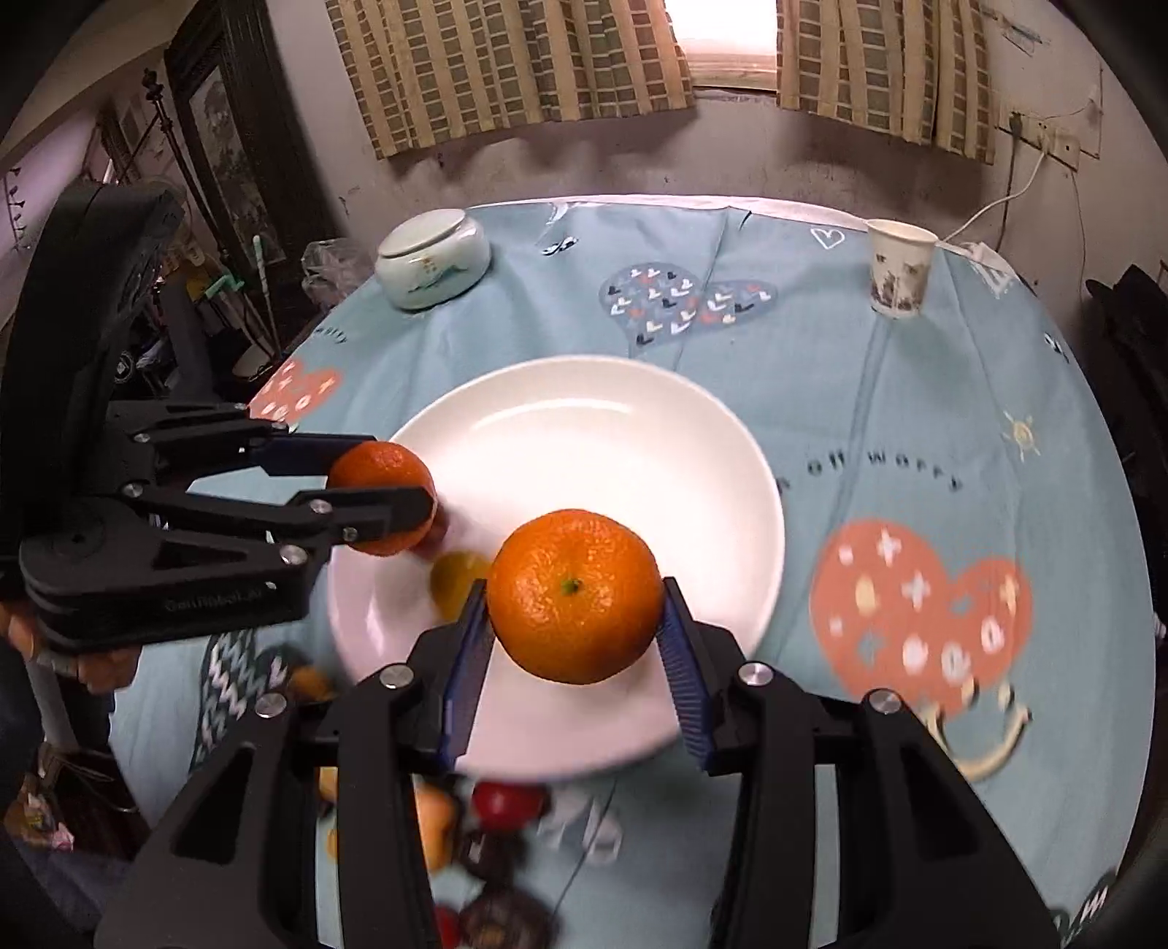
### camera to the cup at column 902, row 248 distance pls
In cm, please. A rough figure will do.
Looks like 27 cm.

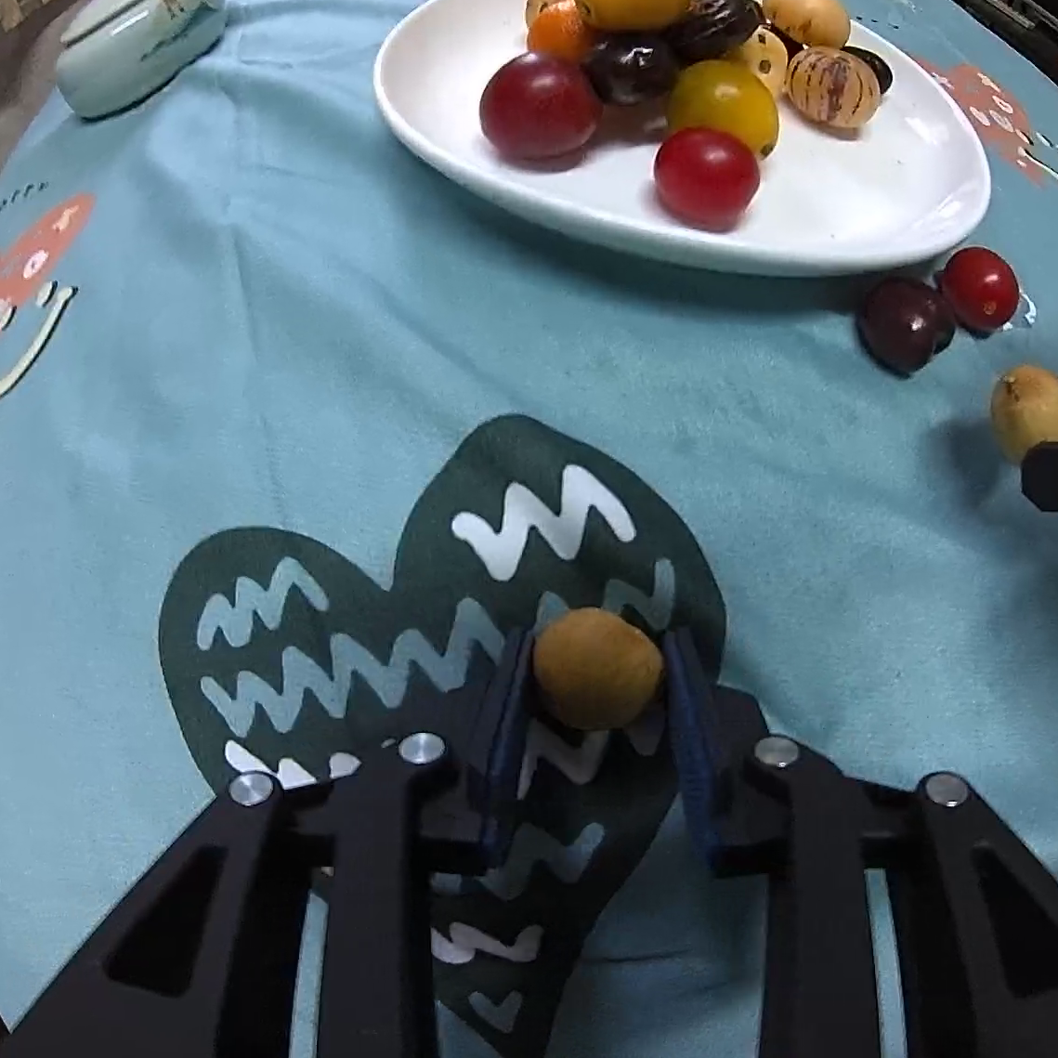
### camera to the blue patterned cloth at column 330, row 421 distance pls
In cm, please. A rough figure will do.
Looks like 14 cm.

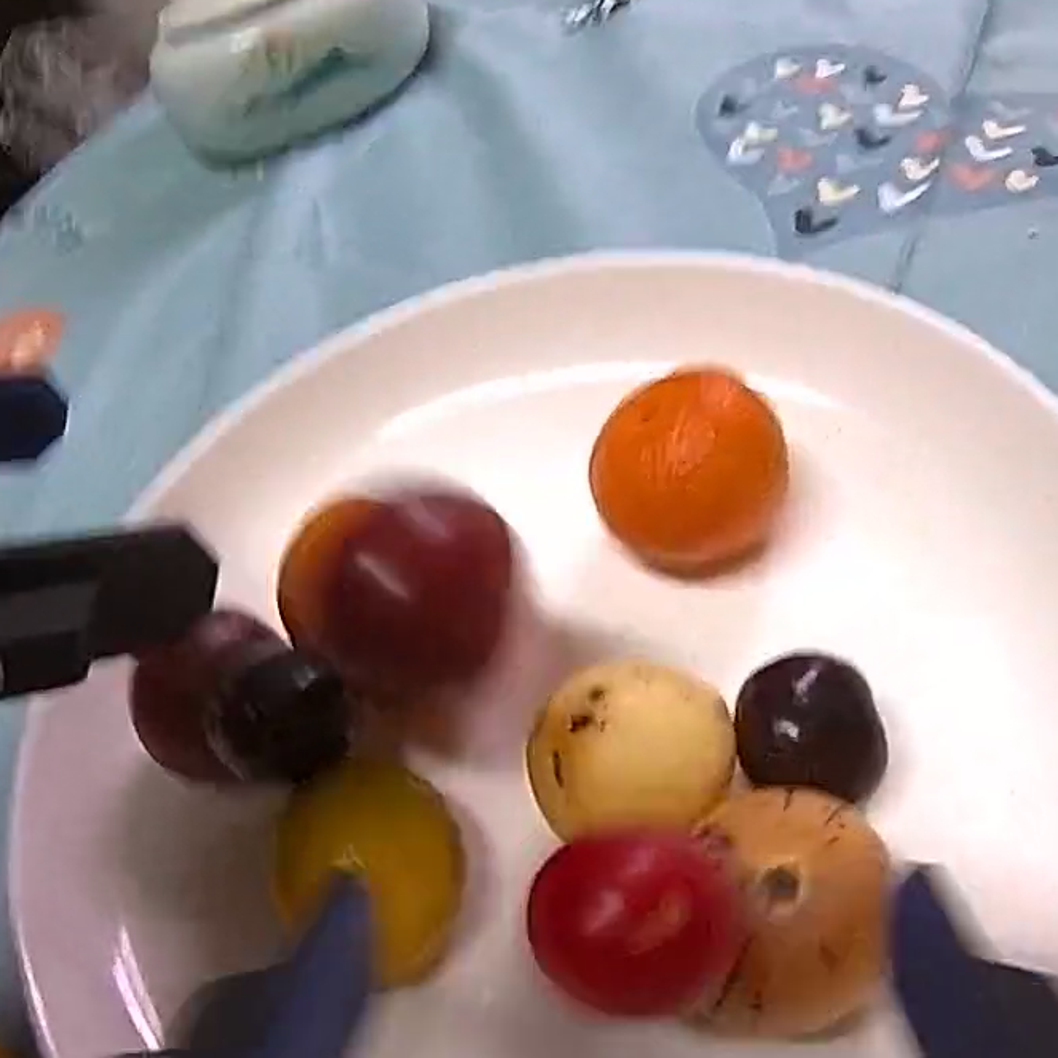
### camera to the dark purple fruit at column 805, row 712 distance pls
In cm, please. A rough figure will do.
Looks like 17 cm.

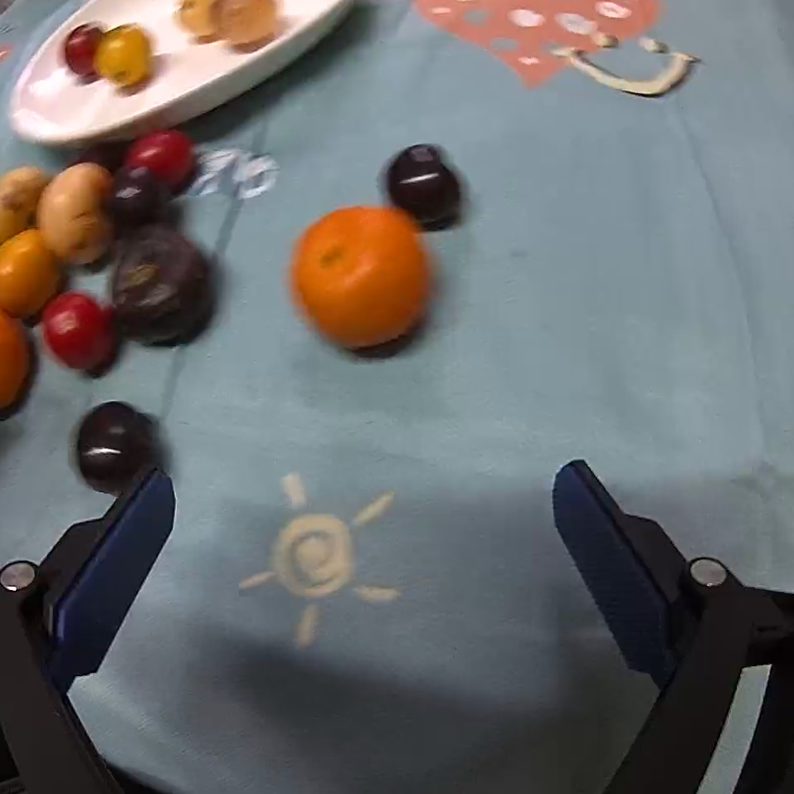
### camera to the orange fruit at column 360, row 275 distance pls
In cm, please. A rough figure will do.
Looks like 14 cm.

